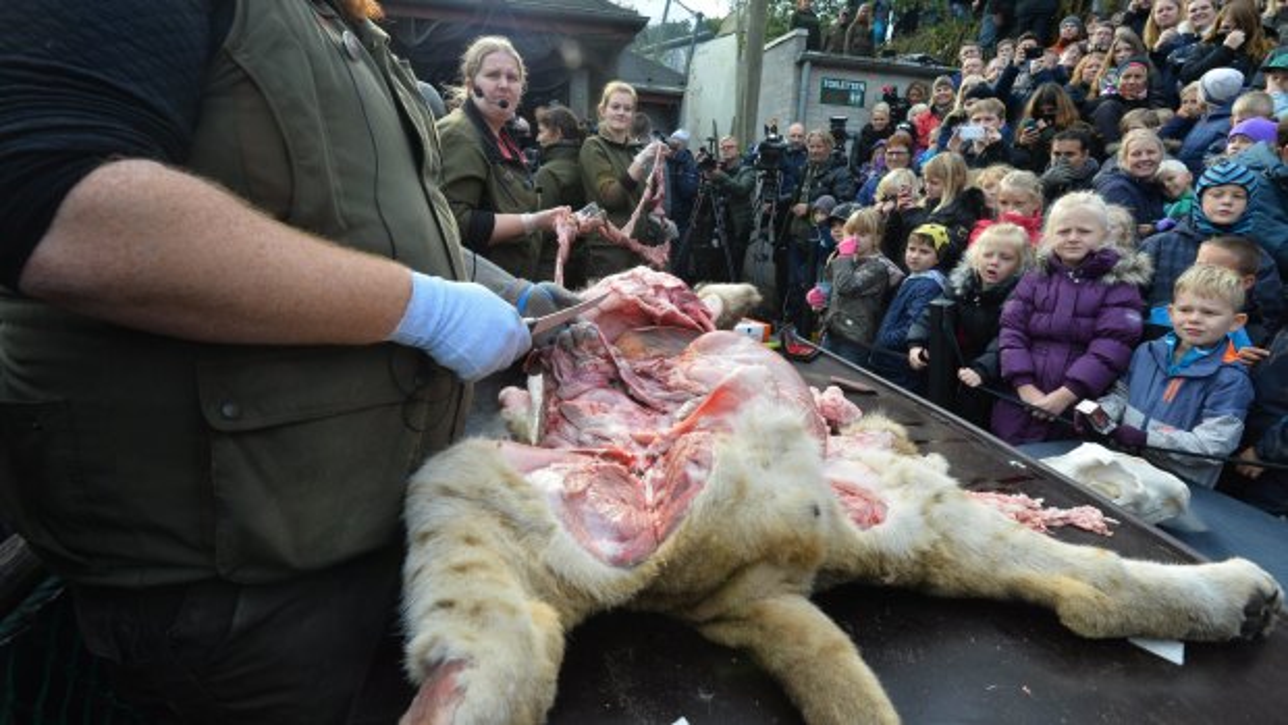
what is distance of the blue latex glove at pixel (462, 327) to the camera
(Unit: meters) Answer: Its depth is about 1.207 m.
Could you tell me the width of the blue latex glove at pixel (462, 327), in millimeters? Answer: I'd say 124 mm.
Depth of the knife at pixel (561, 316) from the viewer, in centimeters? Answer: Roughly 168.4 cm from the viewpoint.
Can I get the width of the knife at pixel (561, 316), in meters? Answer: roughly 0.025 m
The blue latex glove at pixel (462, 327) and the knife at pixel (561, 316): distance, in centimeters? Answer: About 48.7 cm apart.
